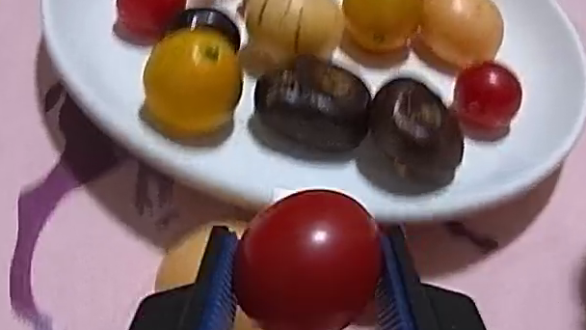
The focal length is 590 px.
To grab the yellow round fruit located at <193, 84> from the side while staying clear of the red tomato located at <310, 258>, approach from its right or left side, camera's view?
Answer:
left
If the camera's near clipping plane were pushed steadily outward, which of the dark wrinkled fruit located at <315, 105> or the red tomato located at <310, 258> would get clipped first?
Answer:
the red tomato
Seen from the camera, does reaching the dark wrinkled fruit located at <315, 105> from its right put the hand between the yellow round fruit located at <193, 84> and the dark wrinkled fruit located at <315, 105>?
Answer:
no
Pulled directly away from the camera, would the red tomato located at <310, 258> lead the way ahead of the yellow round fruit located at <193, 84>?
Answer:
no
